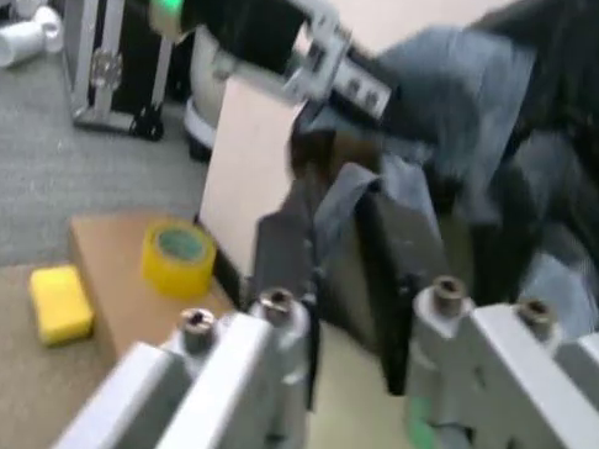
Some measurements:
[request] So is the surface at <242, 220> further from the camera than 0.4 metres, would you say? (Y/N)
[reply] Y.
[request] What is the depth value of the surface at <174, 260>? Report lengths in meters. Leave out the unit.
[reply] 0.631
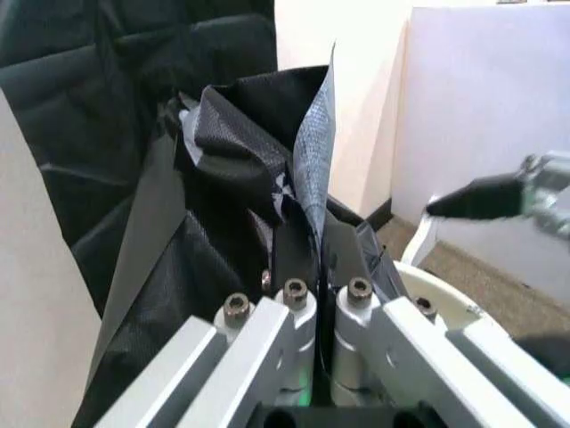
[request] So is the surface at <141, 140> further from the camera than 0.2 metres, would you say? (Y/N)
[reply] Y.
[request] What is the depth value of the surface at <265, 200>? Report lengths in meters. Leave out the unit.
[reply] 0.140
